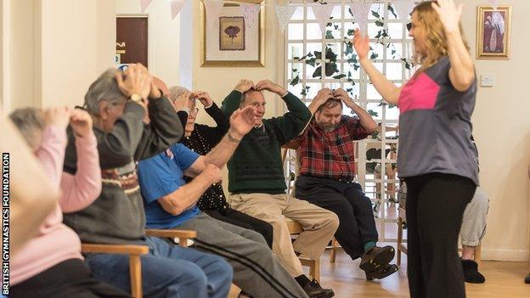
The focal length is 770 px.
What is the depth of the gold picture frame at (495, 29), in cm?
546.9
